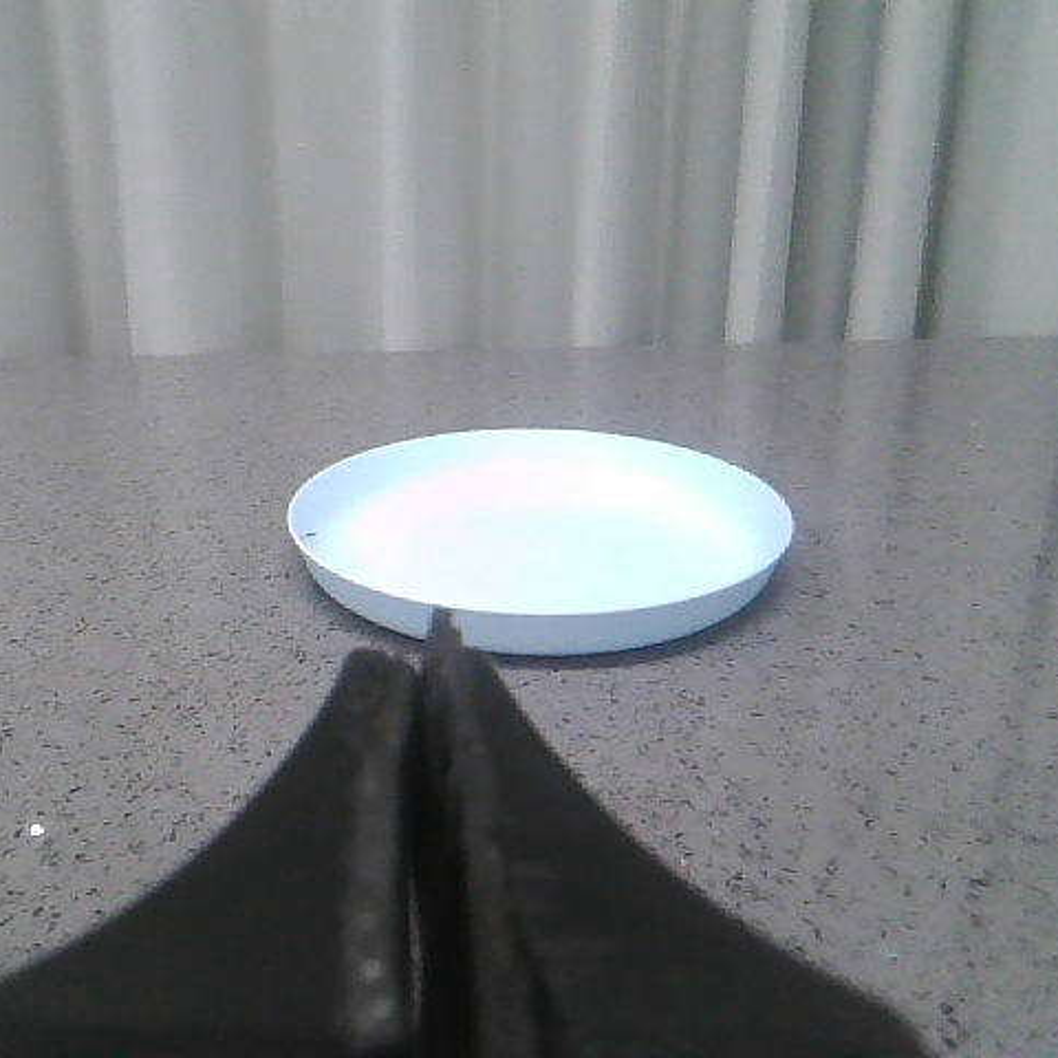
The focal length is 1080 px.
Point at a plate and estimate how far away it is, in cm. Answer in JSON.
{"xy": [543, 536], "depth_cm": 42.7}
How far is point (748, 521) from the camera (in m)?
0.410
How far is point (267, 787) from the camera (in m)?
0.088
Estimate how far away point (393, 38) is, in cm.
67.2
